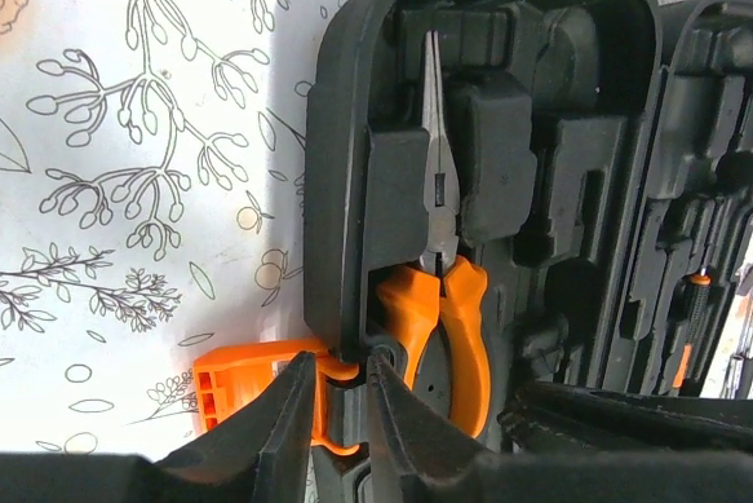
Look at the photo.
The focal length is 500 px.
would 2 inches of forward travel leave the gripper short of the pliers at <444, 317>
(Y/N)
N
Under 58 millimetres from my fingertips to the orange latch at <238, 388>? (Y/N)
Y
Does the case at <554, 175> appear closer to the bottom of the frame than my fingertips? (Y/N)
N.
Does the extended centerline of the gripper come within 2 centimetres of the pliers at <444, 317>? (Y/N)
N
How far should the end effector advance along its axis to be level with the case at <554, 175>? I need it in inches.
About 2.8 inches.
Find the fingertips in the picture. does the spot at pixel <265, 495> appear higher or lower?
In the picture, the spot at pixel <265, 495> appears lower than the fingertips.
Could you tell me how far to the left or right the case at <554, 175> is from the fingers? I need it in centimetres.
Just about 7.9 centimetres right.
